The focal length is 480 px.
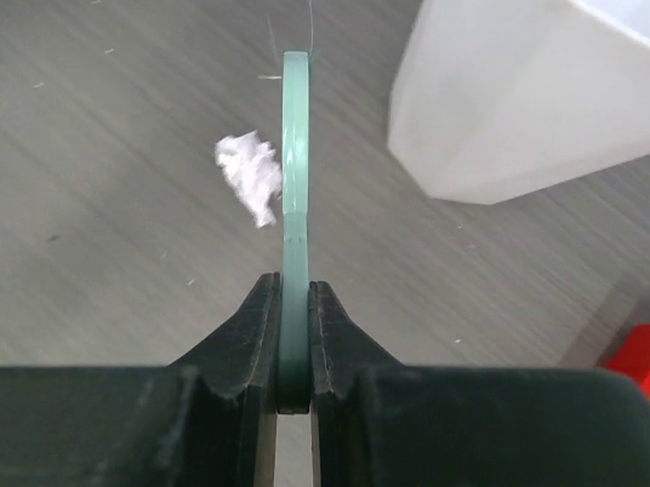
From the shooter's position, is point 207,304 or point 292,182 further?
point 207,304

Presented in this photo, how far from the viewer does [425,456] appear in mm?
32

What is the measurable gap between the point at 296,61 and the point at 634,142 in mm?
178

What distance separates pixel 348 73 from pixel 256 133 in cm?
11.3

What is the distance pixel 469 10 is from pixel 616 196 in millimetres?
338

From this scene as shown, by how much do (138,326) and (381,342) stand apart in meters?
0.21

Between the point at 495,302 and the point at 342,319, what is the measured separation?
38.4cm

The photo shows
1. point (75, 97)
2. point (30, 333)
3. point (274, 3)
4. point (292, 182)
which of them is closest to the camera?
point (292, 182)

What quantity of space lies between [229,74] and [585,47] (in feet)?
1.11

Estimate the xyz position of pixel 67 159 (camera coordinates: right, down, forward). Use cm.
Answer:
(-23.6, -7.7, 42.1)

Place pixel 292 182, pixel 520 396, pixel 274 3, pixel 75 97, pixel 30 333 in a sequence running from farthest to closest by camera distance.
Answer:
pixel 274 3 → pixel 75 97 → pixel 30 333 → pixel 292 182 → pixel 520 396

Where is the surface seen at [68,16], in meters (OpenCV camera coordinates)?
(-0.250, -0.222, 0.442)

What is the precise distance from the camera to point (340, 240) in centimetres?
44.5

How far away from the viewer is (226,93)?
1.482ft

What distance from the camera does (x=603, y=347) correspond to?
18.28 inches

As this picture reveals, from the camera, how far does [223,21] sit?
1.521ft

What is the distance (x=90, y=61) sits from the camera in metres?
0.44

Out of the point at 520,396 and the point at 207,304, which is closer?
the point at 520,396

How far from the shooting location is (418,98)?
0.35 meters

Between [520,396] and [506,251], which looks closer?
[520,396]

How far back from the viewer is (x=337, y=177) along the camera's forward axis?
454 millimetres

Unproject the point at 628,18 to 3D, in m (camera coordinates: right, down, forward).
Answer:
(0.232, -0.172, 0.365)

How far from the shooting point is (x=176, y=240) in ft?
1.39
